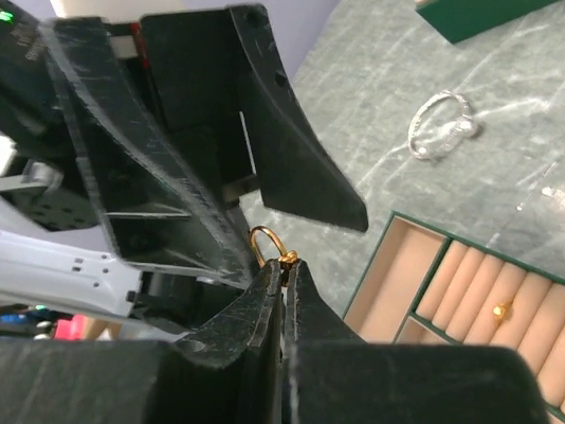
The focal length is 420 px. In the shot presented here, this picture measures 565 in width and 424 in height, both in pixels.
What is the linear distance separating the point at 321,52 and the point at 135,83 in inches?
21.26

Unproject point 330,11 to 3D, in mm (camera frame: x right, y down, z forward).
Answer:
(81, -337, 697)

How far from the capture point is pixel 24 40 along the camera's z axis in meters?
0.22

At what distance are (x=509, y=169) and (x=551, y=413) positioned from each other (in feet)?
0.57

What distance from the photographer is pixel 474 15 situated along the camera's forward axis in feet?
1.20

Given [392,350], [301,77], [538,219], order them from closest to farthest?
[392,350]
[538,219]
[301,77]

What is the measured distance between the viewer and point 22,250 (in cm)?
45.4

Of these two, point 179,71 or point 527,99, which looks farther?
point 527,99

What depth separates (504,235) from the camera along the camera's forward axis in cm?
29.3

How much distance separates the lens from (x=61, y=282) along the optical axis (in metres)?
0.46

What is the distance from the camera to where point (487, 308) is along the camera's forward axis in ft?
0.86

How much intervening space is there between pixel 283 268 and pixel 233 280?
24 mm

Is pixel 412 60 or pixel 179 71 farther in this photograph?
pixel 412 60

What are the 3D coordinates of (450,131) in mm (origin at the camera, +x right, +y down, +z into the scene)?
(153, -73, 372)

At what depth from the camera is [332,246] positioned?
0.46 metres

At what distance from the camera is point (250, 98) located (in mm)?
202

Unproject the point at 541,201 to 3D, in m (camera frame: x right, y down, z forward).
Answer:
(0.179, -0.007, 0.279)

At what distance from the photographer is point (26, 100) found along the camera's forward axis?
8.83 inches

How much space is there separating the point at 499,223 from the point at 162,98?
0.25 m

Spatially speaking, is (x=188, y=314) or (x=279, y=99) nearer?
(x=279, y=99)

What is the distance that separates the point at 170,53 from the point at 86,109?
0.05 metres

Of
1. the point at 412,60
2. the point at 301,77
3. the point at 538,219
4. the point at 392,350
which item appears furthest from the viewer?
the point at 301,77

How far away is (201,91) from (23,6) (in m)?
0.55
